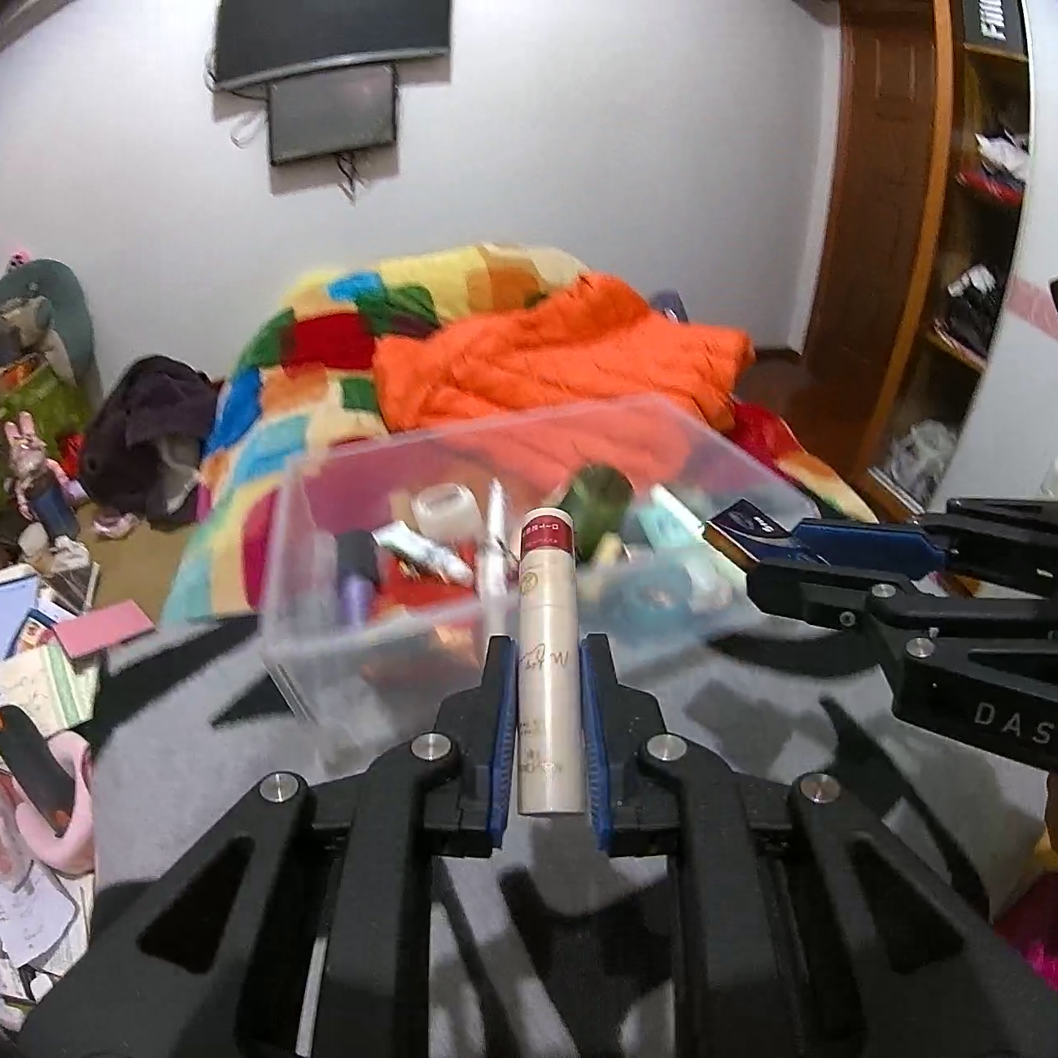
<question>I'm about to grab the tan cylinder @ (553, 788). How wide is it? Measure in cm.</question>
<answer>My estimate is 1.4 cm.</answer>
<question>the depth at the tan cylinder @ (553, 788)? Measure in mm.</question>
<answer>96 mm, roughly.</answer>
